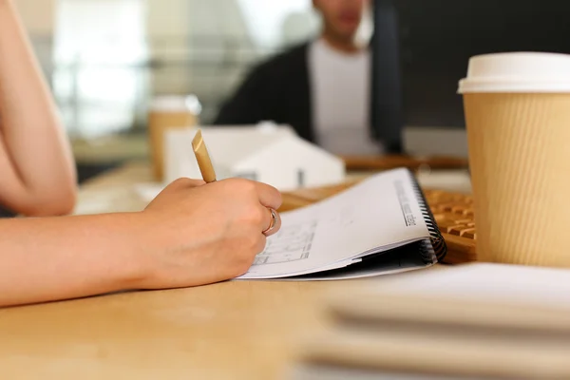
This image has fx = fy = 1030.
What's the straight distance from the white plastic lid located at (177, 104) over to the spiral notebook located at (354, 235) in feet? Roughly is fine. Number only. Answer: 3
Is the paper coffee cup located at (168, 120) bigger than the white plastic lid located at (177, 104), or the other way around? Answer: paper coffee cup
